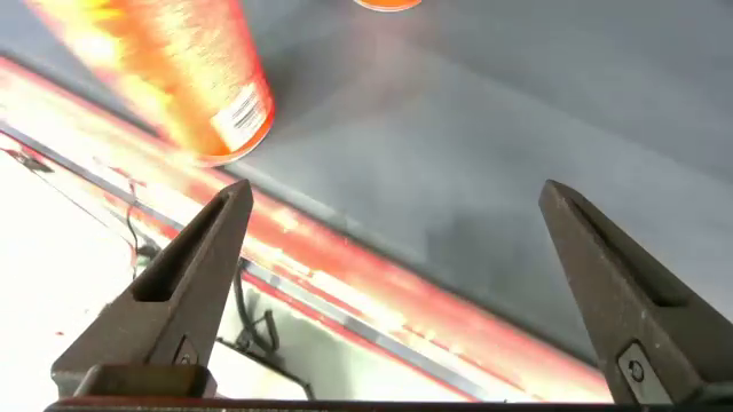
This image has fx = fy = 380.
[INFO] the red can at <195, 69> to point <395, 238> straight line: 13 centimetres.
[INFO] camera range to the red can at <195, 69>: 16 centimetres.
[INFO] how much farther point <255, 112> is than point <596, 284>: 12 centimetres.
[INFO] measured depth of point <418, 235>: 22 centimetres.
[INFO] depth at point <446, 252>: 22 centimetres.
